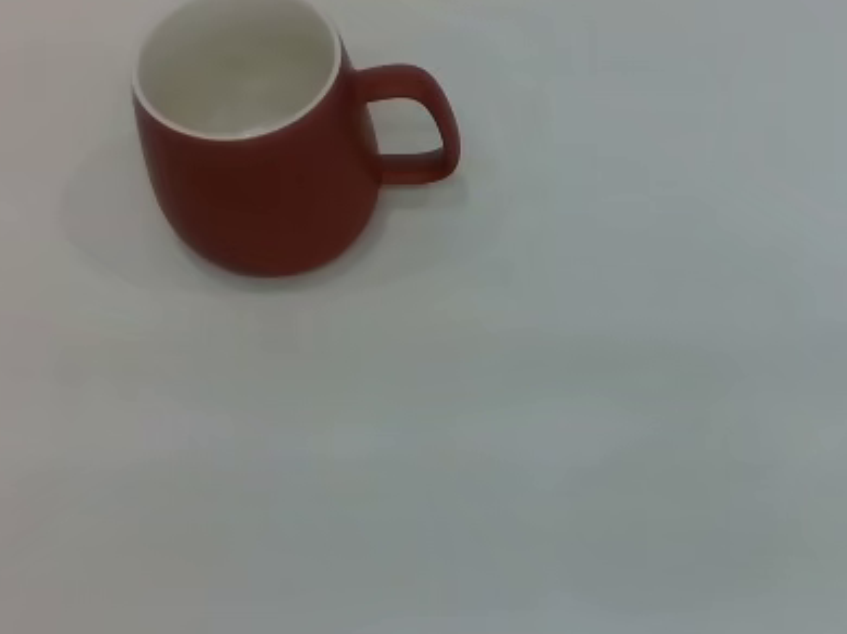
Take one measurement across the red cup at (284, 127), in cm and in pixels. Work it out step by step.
Actual size: about 11.2 cm
Endpoints: (193, 1), (360, 231)
Size in the image = sqrt((360 - 193)^2 + (231 - 1)^2) = 284 px
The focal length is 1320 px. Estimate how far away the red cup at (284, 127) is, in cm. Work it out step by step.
Depth = focal length * actual size / size in the image = 1320 * 11.2 / 284 = 52.1 cm
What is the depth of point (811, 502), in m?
0.504
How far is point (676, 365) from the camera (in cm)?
53.3
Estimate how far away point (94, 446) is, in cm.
51.5
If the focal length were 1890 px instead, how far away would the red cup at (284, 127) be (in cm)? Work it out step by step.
Depth = focal length * actual size / size in the image = 1890 * 11.2 / 284 = 74.5 cm
